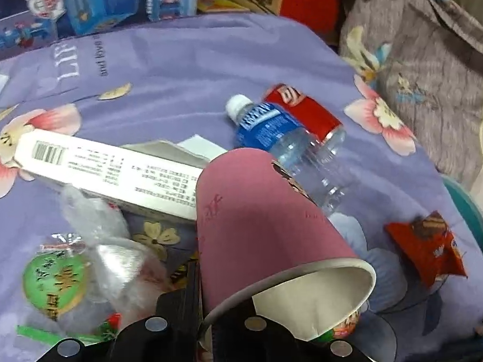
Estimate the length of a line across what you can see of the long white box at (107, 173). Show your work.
True size: about 3.4 cm
Edge pixels: (103, 196), (113, 145)
Apparent size = sqrt((113 - 103)^2 + (196 - 145)^2) = 52 px
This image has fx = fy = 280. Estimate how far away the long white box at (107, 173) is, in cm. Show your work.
Depth = focal length * true size / apparent size = 280 * 3.4 / 52 = 18.3 cm
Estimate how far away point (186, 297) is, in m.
0.090
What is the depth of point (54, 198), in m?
0.242
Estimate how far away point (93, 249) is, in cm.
14.1
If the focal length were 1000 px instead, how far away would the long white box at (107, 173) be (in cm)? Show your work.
Depth = focal length * true size / apparent size = 1000 * 3.4 / 52 = 65.4 cm
